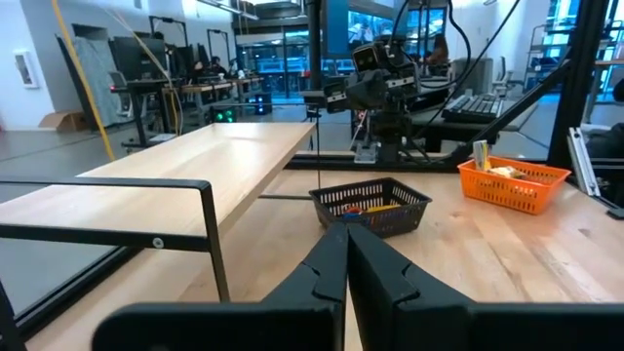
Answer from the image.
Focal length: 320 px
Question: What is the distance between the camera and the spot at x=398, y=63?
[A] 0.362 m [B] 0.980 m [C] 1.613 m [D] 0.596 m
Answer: [D] 0.596 m

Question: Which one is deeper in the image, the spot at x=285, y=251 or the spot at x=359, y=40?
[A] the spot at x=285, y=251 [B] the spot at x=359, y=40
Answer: [B] the spot at x=359, y=40

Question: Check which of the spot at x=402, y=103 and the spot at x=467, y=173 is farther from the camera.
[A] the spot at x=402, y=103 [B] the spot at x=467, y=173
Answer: [A] the spot at x=402, y=103

